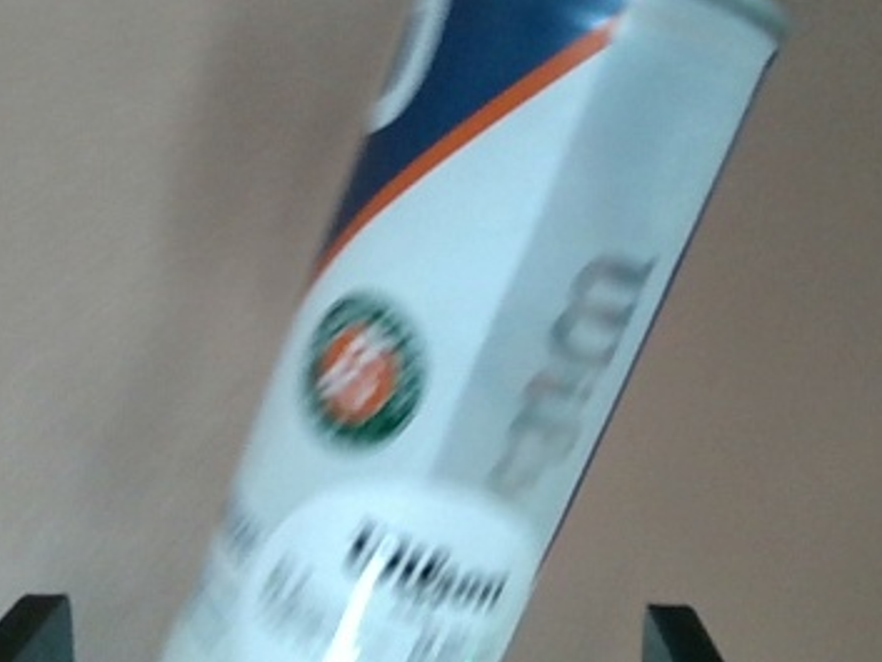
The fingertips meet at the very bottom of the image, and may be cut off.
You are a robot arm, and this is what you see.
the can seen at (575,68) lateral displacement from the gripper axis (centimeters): 3.7 to the right
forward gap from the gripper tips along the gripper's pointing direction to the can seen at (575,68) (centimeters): 1.3
